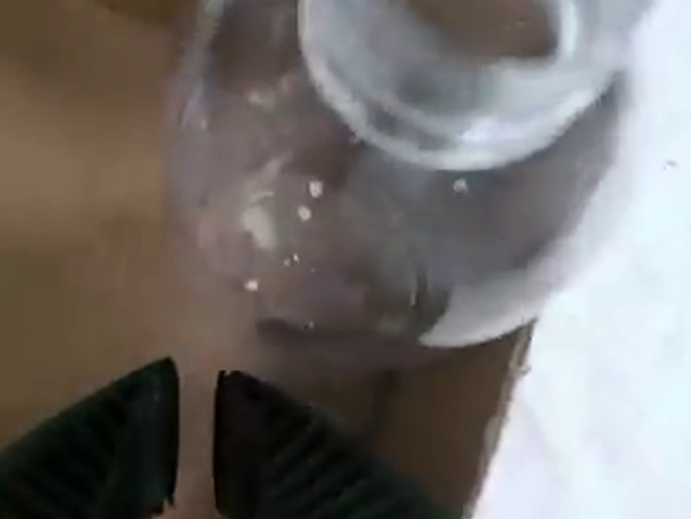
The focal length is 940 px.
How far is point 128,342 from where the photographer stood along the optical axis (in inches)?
6.22

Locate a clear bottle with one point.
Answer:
[440, 134]

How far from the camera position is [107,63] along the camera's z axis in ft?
0.54

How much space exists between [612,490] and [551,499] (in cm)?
1.1

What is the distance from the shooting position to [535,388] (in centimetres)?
16.9

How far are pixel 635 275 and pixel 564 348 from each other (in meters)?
0.02

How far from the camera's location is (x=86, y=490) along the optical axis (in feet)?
0.34

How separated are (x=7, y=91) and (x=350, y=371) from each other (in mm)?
78

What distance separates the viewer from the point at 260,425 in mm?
124

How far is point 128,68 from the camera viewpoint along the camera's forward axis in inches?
6.48

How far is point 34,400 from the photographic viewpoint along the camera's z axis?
6.06 inches

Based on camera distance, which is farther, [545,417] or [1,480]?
[545,417]

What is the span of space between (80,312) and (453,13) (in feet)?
0.26

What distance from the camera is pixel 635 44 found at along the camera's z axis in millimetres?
180

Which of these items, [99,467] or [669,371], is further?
[669,371]

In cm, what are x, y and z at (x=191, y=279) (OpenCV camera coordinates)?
(-2.6, 0.3, 16.1)

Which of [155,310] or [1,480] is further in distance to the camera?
[155,310]

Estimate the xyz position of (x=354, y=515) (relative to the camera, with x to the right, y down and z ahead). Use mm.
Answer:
(1, 28, 104)
